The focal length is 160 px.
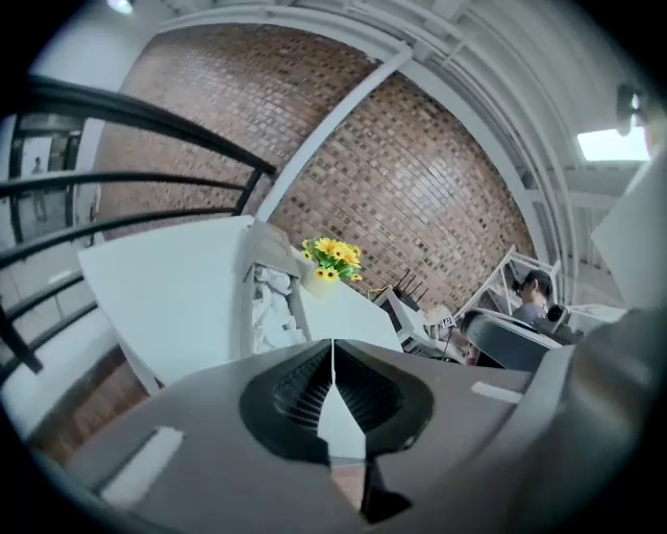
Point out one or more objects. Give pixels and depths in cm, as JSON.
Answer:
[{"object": "box", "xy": [269, 249], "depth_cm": 37.0}]

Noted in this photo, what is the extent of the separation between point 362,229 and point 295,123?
3.469 ft

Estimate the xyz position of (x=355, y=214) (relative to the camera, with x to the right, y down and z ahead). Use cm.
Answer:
(18.5, -41.6, 122.9)

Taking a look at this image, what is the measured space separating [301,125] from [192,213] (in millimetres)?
1061

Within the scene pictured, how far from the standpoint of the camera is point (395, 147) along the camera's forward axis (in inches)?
40.80

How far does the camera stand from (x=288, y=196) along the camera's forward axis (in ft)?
3.960

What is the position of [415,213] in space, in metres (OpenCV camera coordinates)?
(0.690, -0.440, 1.197)

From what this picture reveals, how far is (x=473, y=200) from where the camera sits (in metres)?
1.112

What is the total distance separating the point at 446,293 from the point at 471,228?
0.695m

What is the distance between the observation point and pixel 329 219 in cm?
125.3

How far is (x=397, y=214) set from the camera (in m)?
1.210

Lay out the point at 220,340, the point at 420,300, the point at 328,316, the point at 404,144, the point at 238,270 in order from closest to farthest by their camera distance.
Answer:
the point at 220,340 < the point at 238,270 < the point at 328,316 < the point at 404,144 < the point at 420,300

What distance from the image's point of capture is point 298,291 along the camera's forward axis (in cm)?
35.4

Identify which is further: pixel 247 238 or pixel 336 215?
pixel 336 215

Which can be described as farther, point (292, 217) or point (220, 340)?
point (292, 217)

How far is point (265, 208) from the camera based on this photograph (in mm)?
1103

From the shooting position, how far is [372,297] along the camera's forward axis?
1.470 meters

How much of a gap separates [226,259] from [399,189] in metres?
1.281
